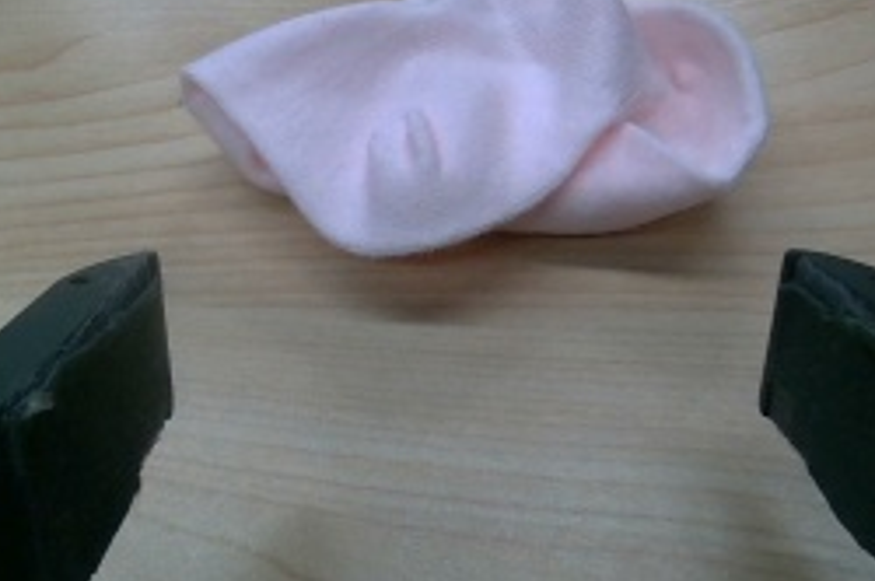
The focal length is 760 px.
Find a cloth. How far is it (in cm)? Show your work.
Location: (512, 103)
Endpoints: (295, 204), (706, 8)
Apparent size = √((706 − 295)² + (204 − 8)²) = 455 px
True size ≈ 8.7 cm
Depth = focal length × true size ÷ apparent size = 760 × 8.7 ÷ 455 = 14.5 cm
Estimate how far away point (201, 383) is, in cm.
13.4
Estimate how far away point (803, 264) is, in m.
0.086
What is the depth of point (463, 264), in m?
0.142
